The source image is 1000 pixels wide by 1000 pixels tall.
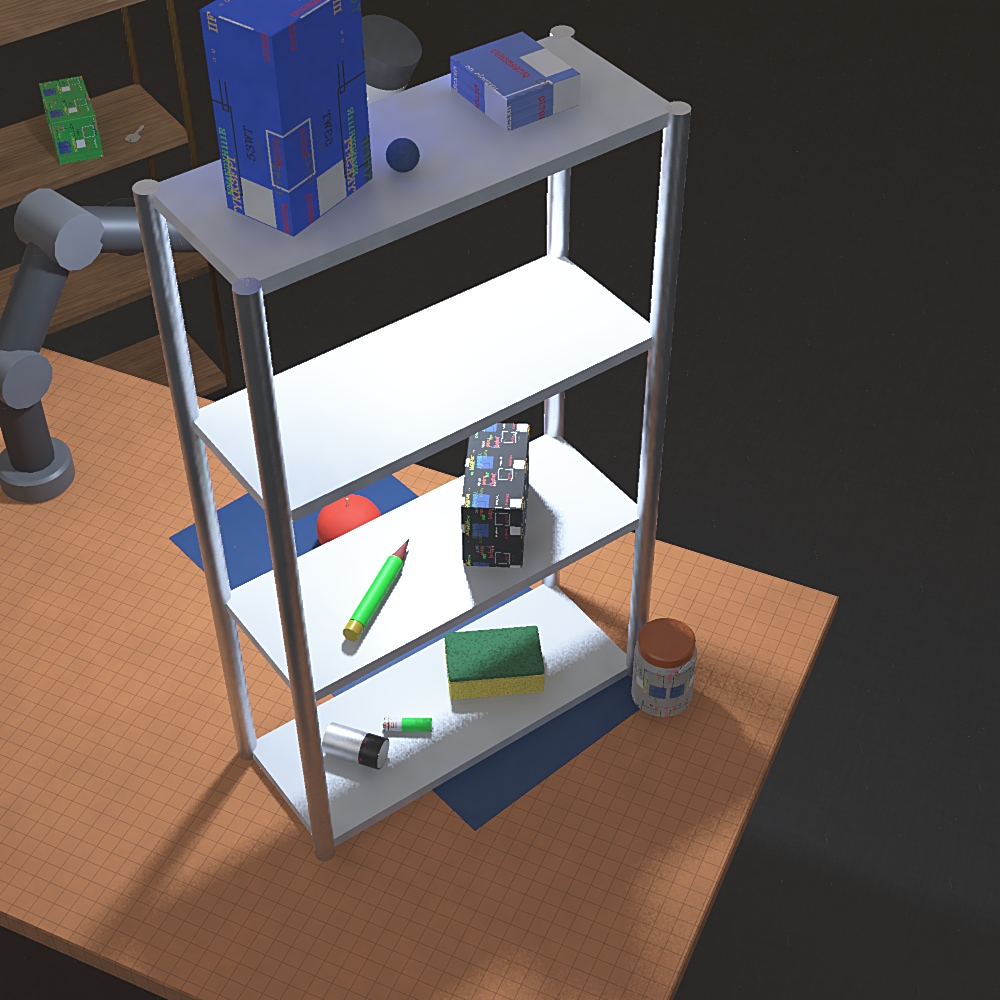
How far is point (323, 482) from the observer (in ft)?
4.449

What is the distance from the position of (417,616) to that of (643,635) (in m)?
0.284

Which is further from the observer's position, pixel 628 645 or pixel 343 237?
pixel 628 645

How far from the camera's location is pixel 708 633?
6.084 ft

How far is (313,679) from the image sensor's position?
1.502 m

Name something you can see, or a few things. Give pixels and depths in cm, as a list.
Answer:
- box (515, 81): 130.8 cm

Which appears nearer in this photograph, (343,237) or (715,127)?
(343,237)

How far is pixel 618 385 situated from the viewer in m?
3.098

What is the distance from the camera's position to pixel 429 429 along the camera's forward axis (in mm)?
1401

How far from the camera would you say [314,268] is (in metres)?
1.199

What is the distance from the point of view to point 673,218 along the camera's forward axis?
4.574 feet

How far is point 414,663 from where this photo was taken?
180.9 centimetres

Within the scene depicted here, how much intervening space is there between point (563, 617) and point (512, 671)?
0.413 ft

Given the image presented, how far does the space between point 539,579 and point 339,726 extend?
0.275m

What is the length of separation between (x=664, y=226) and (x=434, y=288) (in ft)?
6.359

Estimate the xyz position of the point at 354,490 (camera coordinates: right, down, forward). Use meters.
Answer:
(-0.118, -0.008, 1.365)

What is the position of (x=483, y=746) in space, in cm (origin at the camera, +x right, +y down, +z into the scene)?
(-1.7, 25.3, 172.9)
